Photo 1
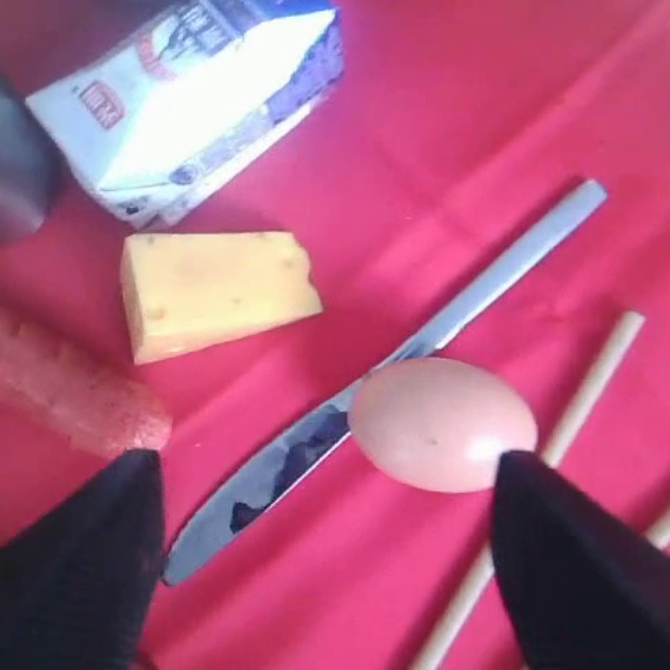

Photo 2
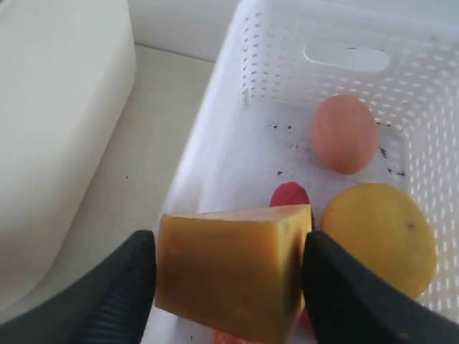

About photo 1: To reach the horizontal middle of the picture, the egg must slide left.
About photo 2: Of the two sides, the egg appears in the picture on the right.
